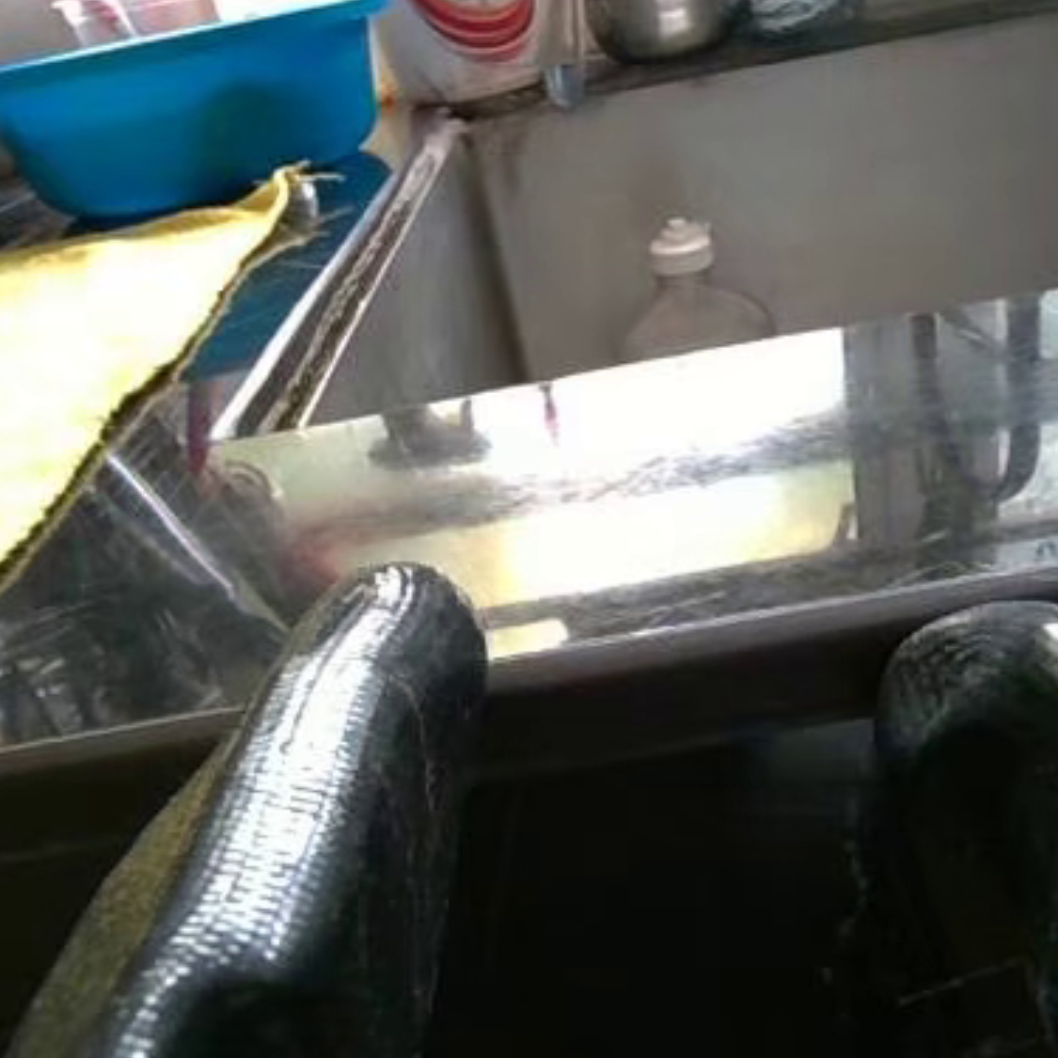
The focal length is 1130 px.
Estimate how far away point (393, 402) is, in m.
0.294
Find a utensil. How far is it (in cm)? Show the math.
Pixel: (664, 18)
Edges: (594, 33), (743, 0)
Apparent size = sqrt((743 - 594)**2 + (33 - 0)**2) = 153 px
True size ~ 7.6 cm
Distance from the camera = focal length * true size / apparent size = 1130 * 7.6 / 153 = 56.1 cm
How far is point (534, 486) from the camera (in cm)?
15.0
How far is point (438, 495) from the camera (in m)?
0.154
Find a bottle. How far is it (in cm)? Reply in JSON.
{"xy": [695, 314], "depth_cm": 54.9}
